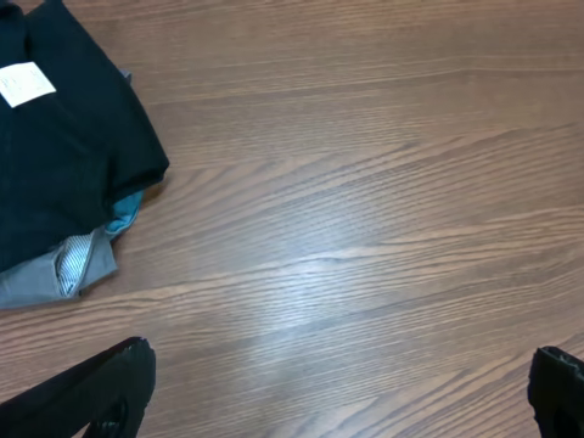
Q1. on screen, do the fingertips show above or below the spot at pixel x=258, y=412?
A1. Above

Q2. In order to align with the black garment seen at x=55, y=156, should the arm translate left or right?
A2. Left

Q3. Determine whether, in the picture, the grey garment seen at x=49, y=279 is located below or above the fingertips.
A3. Above

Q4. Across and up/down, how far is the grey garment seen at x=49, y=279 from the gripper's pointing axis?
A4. Left: 0.236 m / down: 0.108 m

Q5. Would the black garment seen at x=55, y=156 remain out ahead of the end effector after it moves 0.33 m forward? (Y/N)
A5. N

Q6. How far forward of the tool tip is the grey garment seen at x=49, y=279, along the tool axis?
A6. 0.189 m

